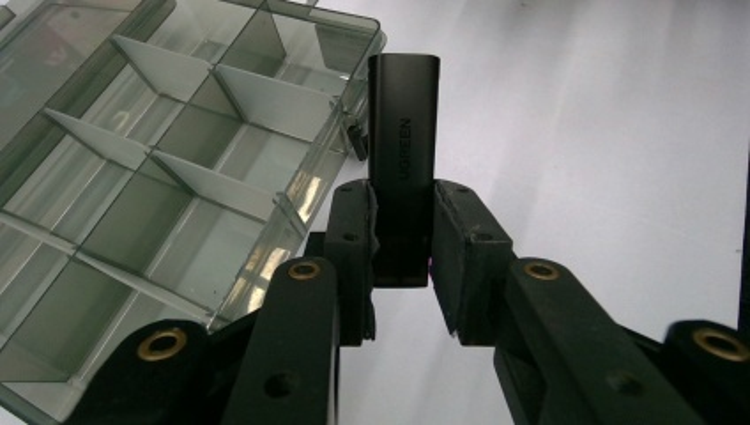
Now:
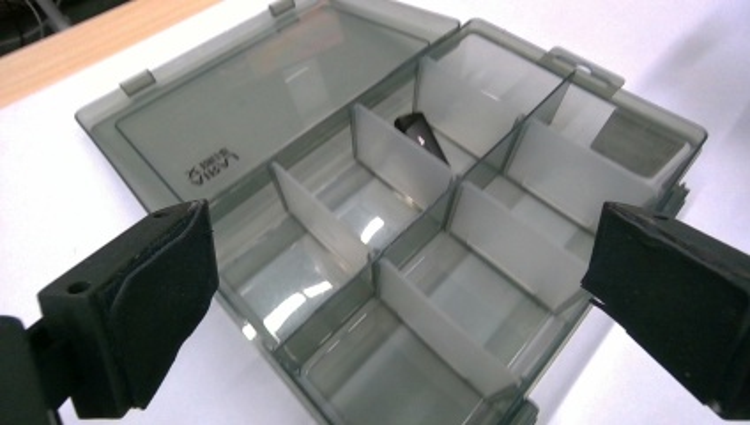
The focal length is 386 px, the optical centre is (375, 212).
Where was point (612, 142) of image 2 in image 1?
[335, 56]
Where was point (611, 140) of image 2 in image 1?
[333, 55]
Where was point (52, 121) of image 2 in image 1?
out of view
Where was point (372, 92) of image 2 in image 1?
[73, 87]
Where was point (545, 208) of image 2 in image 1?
[291, 139]
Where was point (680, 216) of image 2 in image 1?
hidden
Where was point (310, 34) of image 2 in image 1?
[42, 39]
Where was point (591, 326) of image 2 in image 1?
hidden
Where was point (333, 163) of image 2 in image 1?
[86, 168]
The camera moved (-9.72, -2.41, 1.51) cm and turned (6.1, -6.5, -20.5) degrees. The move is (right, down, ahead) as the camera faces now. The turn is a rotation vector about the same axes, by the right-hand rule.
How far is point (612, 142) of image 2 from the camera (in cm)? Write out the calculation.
In image 1: (335, 56)
Lens distortion: small
Corrected for the turn = (335, 56) rotated by (-6.1, 6.5, 20.5) degrees = (427, 105)
Parallax in x = 427 − 612 = -185 px
Pixels from centre = 427 − 375 = 52 px
Depth = (focal length × move right − pixels from centre × move ahead) / parallax = (386 × (-9.72) − 52 × 1.51) / (-185) = (-3751.92 − 78.52) / (-185) = -3830.44 / (-185) = 20.7 cm
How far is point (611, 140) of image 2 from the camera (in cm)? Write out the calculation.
In image 1: (333, 55)
Lens distortion: small
Corrected for the turn = (333, 55) rotated by (-6.1, 6.5, 20.5) degrees = (425, 103)
Parallax in x = 425 − 611 = -186 px
Pixels from centre = 425 − 375 = 50 px
Depth = (focal length × move right − pixels from centre × move ahead) / parallax = (386 × (-9.72) − 50 × 1.51) / (-186) = (-3751.92 − 75.5) / (-186) = -3827.42 / (-186) = 20.6 cm
